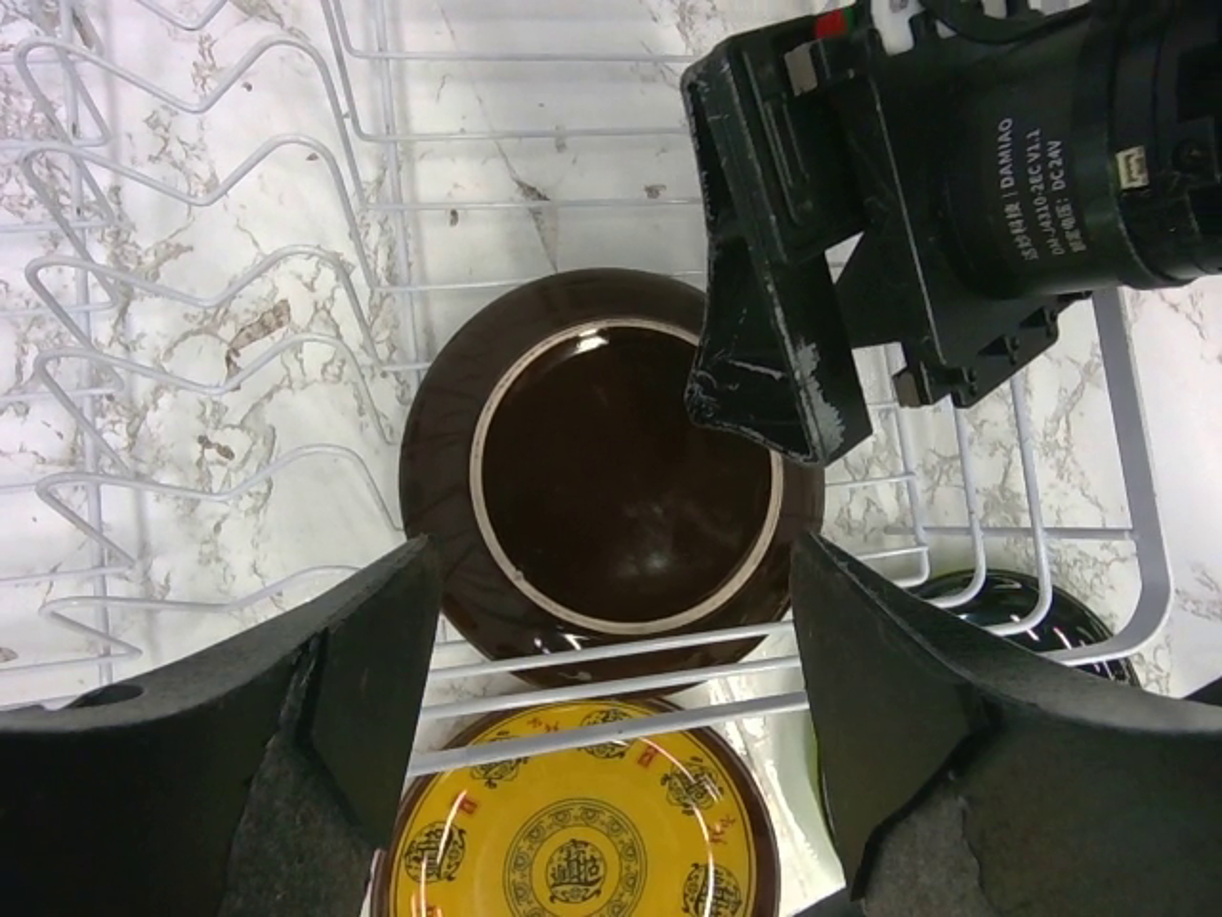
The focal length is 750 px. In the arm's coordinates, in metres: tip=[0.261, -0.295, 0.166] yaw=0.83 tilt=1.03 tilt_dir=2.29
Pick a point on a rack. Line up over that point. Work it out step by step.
Rack: pixel (464, 151)
Spot straight below the gripper: (562, 560)
Offset right in the picture ≈ -0.037 m
Offset up in the picture ≈ 0.168 m
Picture right, in the arm's axes = (cos(yaw), sin(yaw)) = (cos(0.83), sin(0.83)) = (0.675, 0.738)
Picture up, in the arm's axes = (-sin(yaw), cos(yaw)) = (-0.738, 0.675)
Move = offset right × picture right + offset up × picture up = -0.037 × (0.675, 0.738) + 0.168 × (-0.738, 0.675) = (-0.149, 0.086) m
Goal = tip + move = (0.261, -0.295) + (-0.149, 0.086) = (0.112, -0.209) m
Distance to move = √((-0.149)² + 0.086²) = 0.172 m
Lined up before the move (within 0.02 m)? 0.172 ≥ 0.02, so no
